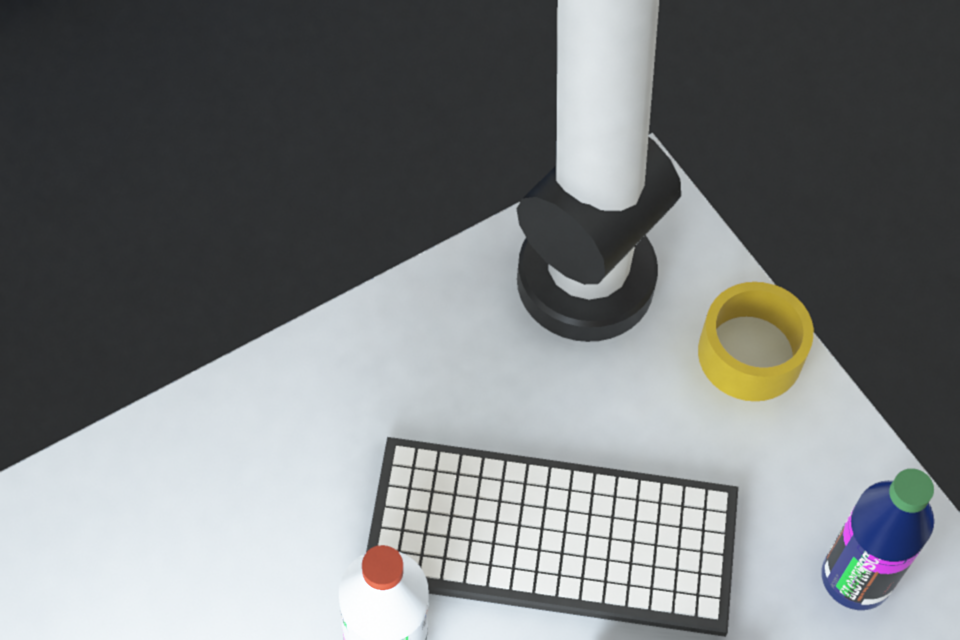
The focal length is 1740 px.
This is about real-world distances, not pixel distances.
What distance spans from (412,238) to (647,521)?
981 millimetres

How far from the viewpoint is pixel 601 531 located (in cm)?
144.2

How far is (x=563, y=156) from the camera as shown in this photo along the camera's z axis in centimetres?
137.3

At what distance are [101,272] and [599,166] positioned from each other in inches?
44.78

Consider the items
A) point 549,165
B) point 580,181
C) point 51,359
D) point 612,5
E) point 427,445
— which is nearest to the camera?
point 612,5

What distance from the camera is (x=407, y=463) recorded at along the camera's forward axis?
146.5 cm

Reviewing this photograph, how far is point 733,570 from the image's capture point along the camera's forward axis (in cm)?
144.7

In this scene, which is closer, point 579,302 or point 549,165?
point 579,302

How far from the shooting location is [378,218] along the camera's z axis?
237.6 centimetres

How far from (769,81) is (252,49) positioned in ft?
2.450

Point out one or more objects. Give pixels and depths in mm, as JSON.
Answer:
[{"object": "keyboard", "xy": [560, 535], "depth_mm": 1439}]

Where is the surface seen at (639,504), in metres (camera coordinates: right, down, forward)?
(0.133, 0.154, 1.455)

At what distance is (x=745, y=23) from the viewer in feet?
8.394

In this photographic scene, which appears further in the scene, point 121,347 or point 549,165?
point 549,165

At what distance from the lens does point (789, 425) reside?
1.513 meters

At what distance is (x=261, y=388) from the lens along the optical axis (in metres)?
1.514

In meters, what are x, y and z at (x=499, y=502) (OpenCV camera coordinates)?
(0.016, 0.153, 1.454)

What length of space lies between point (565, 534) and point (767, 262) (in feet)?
3.303
